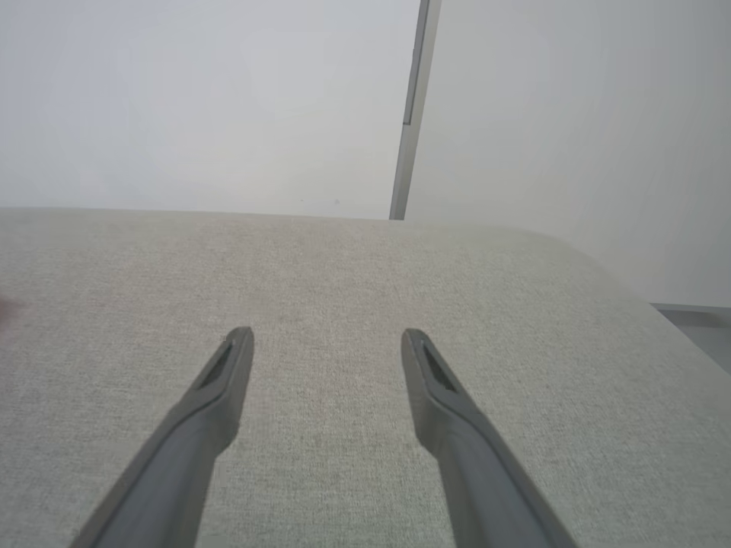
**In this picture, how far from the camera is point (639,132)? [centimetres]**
67.3 centimetres.

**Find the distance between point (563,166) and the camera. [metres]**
0.697 metres.

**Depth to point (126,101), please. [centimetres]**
54.7 centimetres.

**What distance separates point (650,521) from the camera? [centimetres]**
19.5 centimetres.

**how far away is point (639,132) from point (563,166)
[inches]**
5.1 inches.

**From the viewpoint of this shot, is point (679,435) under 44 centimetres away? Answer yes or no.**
Yes.

